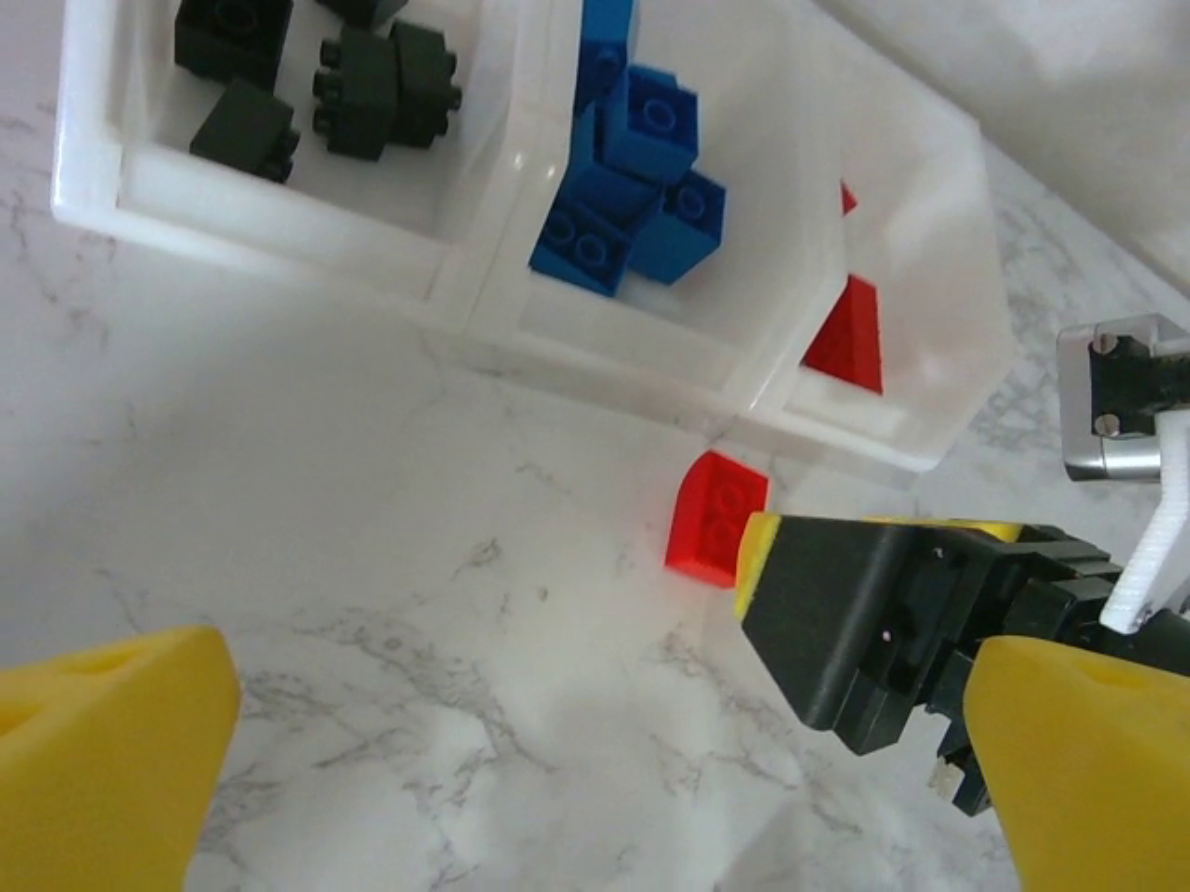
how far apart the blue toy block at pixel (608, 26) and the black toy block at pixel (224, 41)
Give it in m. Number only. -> 0.14
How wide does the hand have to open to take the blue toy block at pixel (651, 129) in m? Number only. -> 0.04
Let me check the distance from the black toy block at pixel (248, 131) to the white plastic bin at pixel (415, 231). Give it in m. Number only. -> 0.07
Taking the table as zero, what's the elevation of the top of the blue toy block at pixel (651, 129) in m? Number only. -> 0.07
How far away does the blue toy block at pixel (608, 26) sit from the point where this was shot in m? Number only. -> 0.28
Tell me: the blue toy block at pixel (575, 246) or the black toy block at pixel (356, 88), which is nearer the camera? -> black toy block
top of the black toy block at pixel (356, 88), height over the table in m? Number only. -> 0.03
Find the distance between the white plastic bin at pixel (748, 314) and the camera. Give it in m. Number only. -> 0.30
